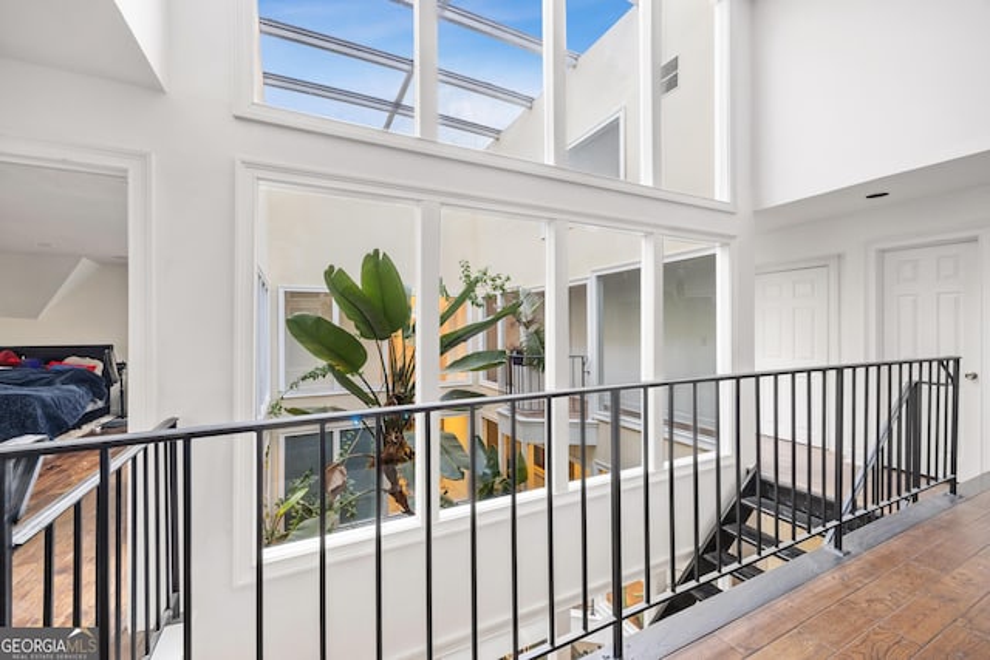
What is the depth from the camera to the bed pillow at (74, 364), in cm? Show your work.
Opposite edges: (48, 363), (101, 367)
Actual size across the view ≈ 40.9 cm
Apparent size = √((101 − 48)² + (367 − 363)²) = 53 px
Focal length ≈ 430 px
Distance = focal length × actual size / apparent size = 430 × 40.9 / 53 = 331.8 cm
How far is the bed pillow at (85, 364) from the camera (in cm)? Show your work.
Opposite edges: (63, 359), (103, 370)
Actual size across the view ≈ 31.3 cm
Apparent size = √((103 − 63)² + (370 − 359)²) = 41 px
Distance = focal length × actual size / apparent size = 430 × 31.3 / 41 = 328.3 cm
